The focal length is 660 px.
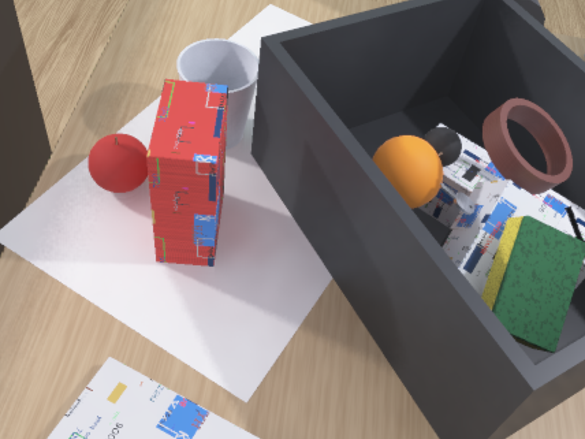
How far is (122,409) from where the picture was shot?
22.35 inches

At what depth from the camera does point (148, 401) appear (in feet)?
1.883

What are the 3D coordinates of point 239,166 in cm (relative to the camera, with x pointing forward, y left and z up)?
(76.1, 6.0, 6.2)

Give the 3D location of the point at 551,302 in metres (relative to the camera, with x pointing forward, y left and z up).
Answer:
(0.559, -0.220, -0.071)

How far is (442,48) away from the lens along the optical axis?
780mm

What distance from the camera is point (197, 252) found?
656 mm

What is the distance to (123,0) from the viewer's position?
220.2 centimetres

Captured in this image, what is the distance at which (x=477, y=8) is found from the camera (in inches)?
29.72

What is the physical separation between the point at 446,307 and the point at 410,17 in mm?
349

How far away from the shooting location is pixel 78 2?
7.125 feet

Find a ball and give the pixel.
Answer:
(444, 144)

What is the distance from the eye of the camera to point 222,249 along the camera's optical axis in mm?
690

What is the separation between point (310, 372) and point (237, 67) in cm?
35.1
